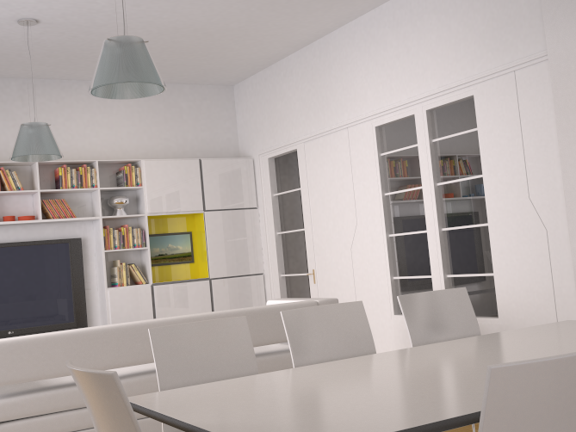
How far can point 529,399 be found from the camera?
1585mm

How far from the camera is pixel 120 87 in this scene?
15.5ft

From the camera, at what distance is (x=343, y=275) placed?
8.09 meters

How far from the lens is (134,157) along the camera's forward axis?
930 centimetres

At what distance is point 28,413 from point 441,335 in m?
2.41

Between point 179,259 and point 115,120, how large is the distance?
186 cm

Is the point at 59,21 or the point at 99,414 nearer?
the point at 99,414

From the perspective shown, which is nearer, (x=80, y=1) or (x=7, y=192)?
(x=80, y=1)

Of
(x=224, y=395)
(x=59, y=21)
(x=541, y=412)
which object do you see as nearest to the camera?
(x=541, y=412)

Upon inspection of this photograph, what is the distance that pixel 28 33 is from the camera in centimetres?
713

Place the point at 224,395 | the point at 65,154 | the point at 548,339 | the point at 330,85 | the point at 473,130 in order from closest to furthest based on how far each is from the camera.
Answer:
the point at 224,395 → the point at 548,339 → the point at 473,130 → the point at 330,85 → the point at 65,154

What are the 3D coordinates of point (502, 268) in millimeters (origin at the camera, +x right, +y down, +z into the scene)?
(1715, 423, 6149)

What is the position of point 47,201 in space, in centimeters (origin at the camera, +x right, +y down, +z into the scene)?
(-266, -16, 842)

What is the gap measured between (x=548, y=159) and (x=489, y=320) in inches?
56.7

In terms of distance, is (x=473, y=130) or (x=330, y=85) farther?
(x=330, y=85)

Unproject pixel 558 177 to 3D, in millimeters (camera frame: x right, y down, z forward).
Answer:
(1982, -282, 5628)

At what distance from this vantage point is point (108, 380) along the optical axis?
199 cm

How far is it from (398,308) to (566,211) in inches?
94.3

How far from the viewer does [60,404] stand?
14.9 ft

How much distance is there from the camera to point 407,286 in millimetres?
7261

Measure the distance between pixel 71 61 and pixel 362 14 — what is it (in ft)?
10.4

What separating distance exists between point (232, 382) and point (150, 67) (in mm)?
2213

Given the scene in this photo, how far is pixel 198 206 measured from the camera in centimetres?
924
